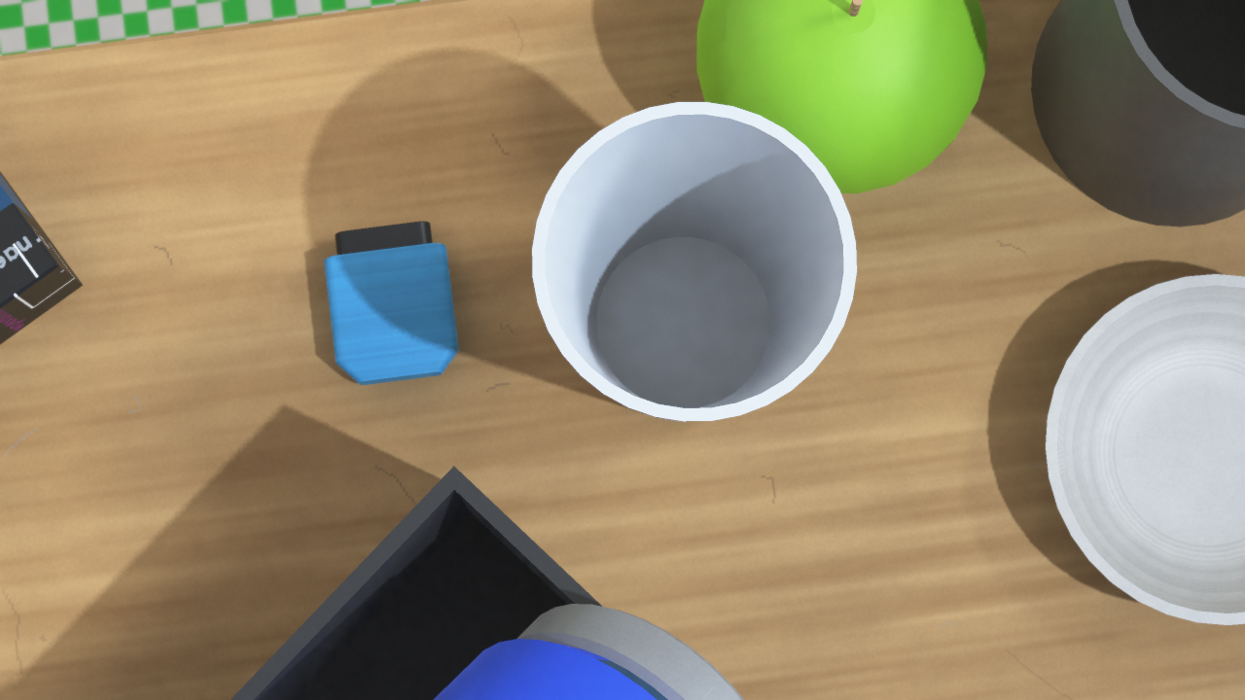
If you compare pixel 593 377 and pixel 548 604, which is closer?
pixel 593 377

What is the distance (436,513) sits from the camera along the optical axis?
1.965 feet

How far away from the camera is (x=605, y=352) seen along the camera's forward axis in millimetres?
669

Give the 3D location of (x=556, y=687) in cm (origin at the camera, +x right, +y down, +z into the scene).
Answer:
(-1.4, 7.4, 54.5)

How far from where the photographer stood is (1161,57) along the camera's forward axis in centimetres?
68.1

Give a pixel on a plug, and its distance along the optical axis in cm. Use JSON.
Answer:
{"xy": [391, 303], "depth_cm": 66.3}

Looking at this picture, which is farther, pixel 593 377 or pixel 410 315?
pixel 410 315

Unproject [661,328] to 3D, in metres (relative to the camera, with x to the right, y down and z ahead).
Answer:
(0.011, -0.006, 0.670)

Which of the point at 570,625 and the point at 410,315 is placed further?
the point at 410,315

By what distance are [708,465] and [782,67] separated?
114mm

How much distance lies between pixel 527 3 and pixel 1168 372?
20.2cm

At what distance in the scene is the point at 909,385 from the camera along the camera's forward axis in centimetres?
67.2

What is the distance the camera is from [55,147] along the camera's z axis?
680mm

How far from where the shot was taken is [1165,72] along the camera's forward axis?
571 millimetres

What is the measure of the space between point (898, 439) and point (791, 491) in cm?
3.2

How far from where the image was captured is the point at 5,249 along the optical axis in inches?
25.39

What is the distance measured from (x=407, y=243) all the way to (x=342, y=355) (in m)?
0.035

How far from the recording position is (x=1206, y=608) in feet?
2.109
